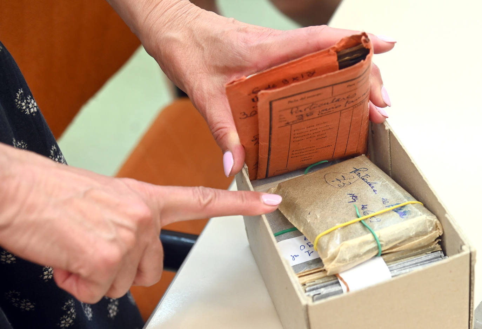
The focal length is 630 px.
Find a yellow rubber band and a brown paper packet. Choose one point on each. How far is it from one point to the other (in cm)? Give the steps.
Yellow rubber band: at (362, 218), depth: about 40.5 cm
Brown paper packet: at (337, 207), depth: about 41.9 cm
Difference across the image: about 1.5 cm
Depth difference = 41.9 - 40.5 = 1.4 cm
Total distance = sqrt(difference across the image^2 + depth difference^2) = sqrt(1.5^2 + 1.4^2) = 2.1 cm
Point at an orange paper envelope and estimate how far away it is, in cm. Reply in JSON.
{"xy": [302, 111], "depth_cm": 41.0}
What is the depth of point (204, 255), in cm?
51.7
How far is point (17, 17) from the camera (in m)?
0.566
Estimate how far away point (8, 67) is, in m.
0.492
